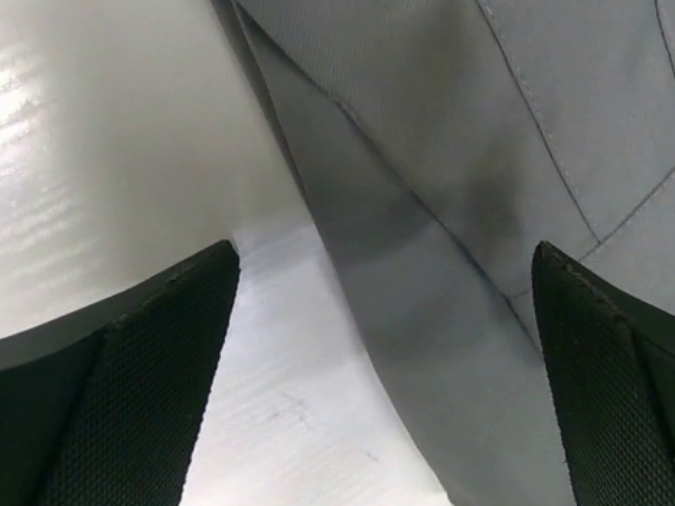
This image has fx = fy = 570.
end effector approach offset of the clothing located at (584, 43): 0.056 metres
TCP lateral offset to the clothing located at (584, 43): 0.059 metres right
